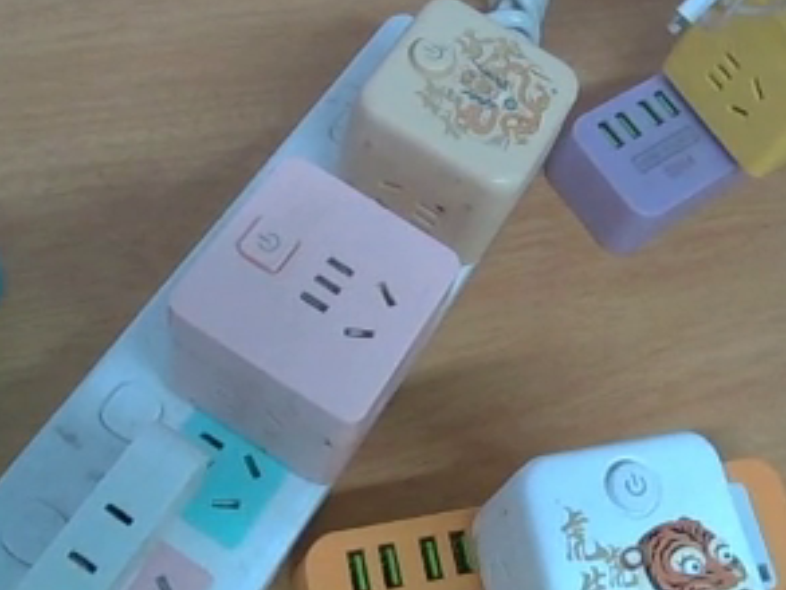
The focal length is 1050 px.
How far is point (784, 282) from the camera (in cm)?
41.8
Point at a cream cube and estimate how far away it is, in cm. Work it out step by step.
Location: (462, 103)
Edge pixels: (373, 70), (535, 176)
Size in the image = √((535 − 373)² + (176 − 70)²) = 194 px
Actual size ≈ 5.7 cm
Distance = focal length × actual size / size in the image = 1050 × 5.7 / 194 = 30.9 cm
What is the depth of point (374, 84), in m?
0.31
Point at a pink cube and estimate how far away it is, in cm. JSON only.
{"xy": [317, 331], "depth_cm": 26.8}
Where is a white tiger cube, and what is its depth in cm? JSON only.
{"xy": [639, 572], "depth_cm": 25.3}
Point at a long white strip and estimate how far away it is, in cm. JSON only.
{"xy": [156, 502], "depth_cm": 24.1}
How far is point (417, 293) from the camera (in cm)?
28.0
